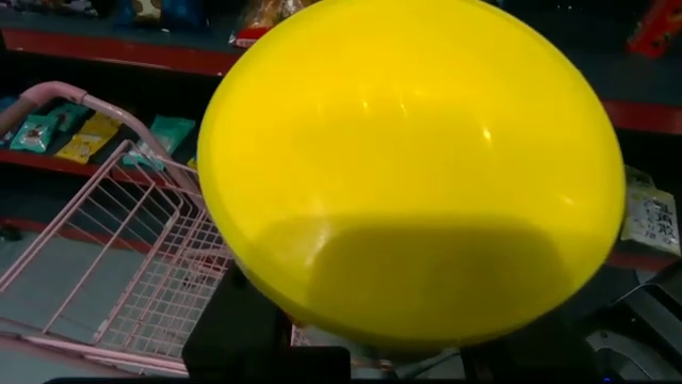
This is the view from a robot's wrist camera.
### Using depth, how far is the spot at <597, 30> from the spot at <650, 37>? I need it in centimeters.
8.8

### Give the depth of the spot at <44, 348> relative to the camera. I need it in centimeters.
50.3

### Does the spot at <157, 27> appear closer to the camera than the spot at <60, 115> in this picture?
yes

### depth of the spot at <597, 30>
I need it in centimeters.
68.3

### Report the depth value at the spot at <650, 37>. I need it in centimeters.
62.6

### depth check: the spot at <152, 31> vs the spot at <11, 313>, which is farther
spot at <11, 313>

